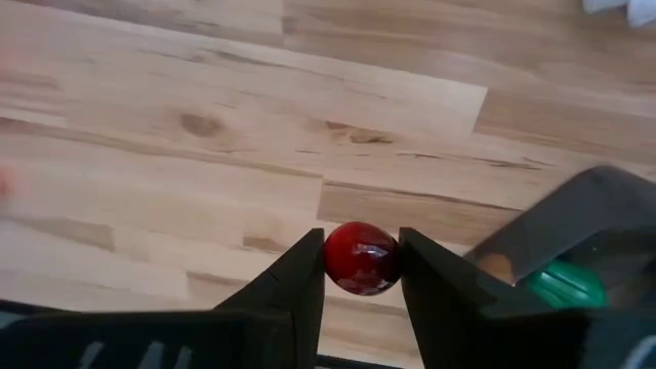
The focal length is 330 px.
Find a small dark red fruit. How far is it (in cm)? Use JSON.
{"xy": [361, 257], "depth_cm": 9.0}
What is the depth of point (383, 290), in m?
0.097
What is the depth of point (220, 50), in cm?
22.8
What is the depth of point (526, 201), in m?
0.267
